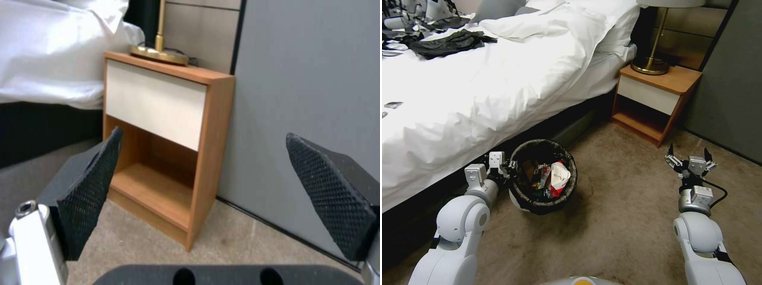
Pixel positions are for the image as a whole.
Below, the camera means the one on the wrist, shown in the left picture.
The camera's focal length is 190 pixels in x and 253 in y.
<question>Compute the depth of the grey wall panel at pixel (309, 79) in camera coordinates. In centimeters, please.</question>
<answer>63.5 cm.</answer>
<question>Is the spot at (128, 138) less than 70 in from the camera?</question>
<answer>Yes.</answer>
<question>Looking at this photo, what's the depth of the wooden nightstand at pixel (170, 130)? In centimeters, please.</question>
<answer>56.4 cm.</answer>
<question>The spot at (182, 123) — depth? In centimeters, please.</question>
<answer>54.1 cm.</answer>
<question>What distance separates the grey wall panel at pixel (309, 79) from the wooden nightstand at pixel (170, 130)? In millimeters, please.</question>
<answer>481 mm.</answer>
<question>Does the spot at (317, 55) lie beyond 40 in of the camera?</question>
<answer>No.</answer>
